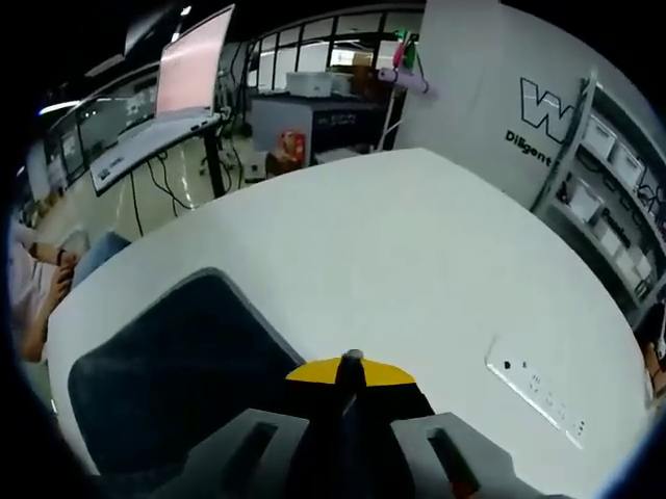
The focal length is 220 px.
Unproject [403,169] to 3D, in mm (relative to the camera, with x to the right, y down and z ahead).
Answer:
(141, -224, 500)

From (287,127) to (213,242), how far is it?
1948 mm

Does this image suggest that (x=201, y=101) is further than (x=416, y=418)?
Yes

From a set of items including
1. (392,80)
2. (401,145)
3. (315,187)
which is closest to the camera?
(315,187)

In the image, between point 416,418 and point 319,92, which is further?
point 319,92

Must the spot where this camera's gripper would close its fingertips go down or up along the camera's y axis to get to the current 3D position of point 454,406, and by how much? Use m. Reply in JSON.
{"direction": "down", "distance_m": 0.082}

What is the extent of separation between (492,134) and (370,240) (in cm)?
225.3

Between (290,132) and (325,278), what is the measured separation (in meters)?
1.878

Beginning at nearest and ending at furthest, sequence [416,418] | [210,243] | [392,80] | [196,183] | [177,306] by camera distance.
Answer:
[416,418] < [177,306] < [210,243] < [392,80] < [196,183]

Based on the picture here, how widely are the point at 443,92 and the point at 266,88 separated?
180.40 inches

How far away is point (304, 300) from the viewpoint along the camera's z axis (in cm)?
21.8

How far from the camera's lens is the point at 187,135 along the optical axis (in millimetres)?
256

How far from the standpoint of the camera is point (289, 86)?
1550mm

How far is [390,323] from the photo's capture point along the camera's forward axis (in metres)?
0.213

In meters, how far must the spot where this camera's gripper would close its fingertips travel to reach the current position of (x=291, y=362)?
0.074

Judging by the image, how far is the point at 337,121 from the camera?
67.26 inches

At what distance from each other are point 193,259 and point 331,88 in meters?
2.123

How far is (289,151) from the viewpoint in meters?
1.708

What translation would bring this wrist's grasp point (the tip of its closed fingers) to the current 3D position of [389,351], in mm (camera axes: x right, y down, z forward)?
(29, 30, 64)

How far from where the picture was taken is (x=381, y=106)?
74.47 inches

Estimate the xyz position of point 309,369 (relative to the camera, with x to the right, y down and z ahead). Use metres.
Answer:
(-0.017, 0.051, 0.092)

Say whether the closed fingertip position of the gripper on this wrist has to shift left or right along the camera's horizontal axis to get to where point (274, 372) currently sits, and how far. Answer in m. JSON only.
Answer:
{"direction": "left", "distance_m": 0.070}

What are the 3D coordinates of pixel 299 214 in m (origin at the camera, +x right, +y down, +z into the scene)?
(-0.069, -0.068, 0.315)

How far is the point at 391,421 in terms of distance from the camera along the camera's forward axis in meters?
0.061

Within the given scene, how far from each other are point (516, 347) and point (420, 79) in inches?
84.51

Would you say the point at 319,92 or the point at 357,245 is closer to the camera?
the point at 357,245

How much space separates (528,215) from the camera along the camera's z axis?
49.6 cm
